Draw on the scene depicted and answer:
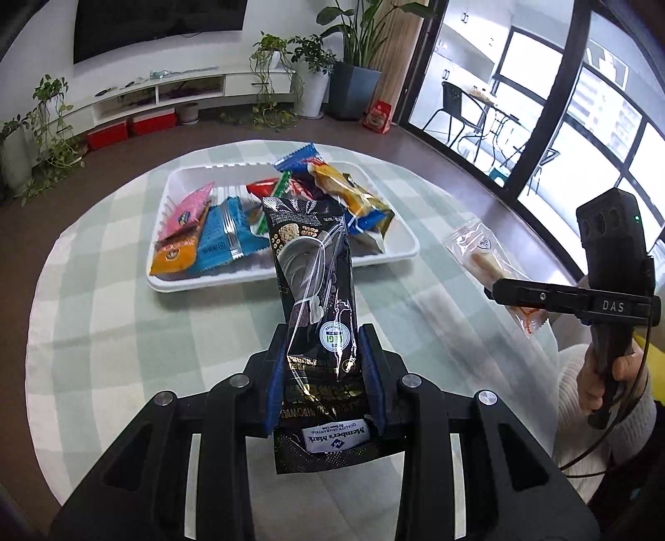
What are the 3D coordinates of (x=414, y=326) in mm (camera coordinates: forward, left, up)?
(254, -94, -64)

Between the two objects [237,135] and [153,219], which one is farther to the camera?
[237,135]

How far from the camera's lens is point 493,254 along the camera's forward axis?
17.7 centimetres

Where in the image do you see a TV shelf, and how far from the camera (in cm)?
(166, 91), 135.3 cm

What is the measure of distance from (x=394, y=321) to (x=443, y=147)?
107.22 inches

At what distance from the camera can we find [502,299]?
0.492 feet

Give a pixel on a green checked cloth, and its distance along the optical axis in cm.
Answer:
(112, 312), 18.7 cm

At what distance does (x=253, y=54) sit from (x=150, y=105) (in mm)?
879

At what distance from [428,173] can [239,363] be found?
2.019 metres

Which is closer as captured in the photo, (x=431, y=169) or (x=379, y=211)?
(x=379, y=211)

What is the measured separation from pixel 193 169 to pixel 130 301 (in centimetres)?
20.8

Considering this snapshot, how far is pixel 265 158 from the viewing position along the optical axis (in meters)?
0.429

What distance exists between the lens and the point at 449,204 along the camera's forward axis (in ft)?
1.504

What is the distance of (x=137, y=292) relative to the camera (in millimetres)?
210

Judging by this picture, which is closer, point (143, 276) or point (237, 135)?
point (143, 276)

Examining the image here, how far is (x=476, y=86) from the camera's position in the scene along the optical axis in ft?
7.896

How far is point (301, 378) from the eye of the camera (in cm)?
9.5

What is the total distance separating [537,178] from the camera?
2035 millimetres

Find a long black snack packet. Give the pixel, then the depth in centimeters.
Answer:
[314, 283], 11.7 centimeters

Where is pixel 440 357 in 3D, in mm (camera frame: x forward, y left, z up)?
(234, -120, -95)
